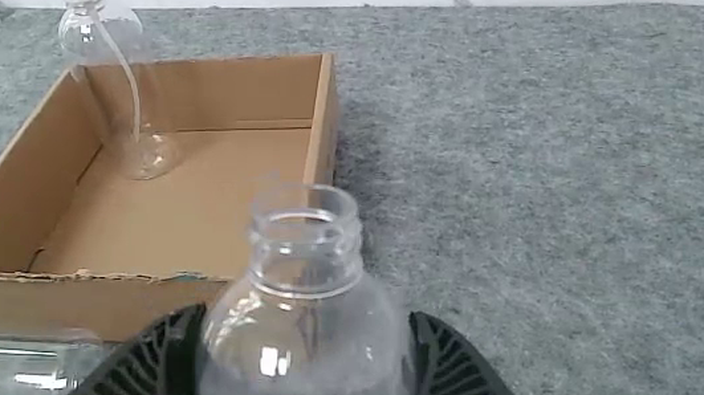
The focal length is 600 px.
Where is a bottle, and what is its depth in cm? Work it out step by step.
Location: (308, 358)
Edges: (198, 353), (412, 353)
Size in pixels = 412 - 198 = 214 px
True size: about 4.2 cm
Depth = focal length * true size / size in pixels = 600 * 4.2 / 214 = 11.8 cm
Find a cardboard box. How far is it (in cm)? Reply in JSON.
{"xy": [57, 243], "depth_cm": 31.4}
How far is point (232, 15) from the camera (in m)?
0.473
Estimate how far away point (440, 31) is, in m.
0.413
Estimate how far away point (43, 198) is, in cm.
31.4
